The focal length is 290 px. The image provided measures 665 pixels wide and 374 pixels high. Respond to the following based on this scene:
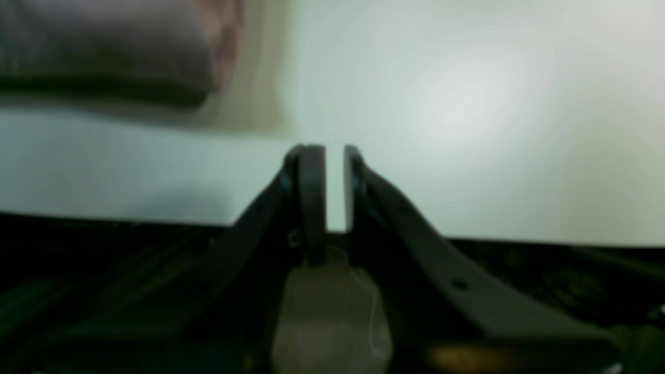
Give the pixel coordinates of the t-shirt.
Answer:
(104,47)

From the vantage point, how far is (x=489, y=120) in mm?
201

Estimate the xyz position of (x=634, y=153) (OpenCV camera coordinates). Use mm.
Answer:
(243, -28, 227)

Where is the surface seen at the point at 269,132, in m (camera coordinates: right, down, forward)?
(-0.039, -0.034, 0.177)

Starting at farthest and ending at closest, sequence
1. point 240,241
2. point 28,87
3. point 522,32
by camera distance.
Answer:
1. point 522,32
2. point 28,87
3. point 240,241

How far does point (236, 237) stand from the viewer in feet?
0.236

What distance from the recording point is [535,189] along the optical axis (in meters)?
0.213

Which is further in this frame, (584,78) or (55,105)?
(584,78)

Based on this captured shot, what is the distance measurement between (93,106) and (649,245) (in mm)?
425

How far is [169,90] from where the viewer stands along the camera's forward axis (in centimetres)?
16.4

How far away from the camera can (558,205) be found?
8.59 inches

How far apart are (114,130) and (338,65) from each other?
13.8 centimetres

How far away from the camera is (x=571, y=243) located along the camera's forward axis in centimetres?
22.4

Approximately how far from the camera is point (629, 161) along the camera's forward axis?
0.226 meters

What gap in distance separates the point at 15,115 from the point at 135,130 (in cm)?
6.4

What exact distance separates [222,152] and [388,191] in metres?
0.122

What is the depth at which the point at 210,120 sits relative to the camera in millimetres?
170

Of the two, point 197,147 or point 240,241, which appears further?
point 197,147
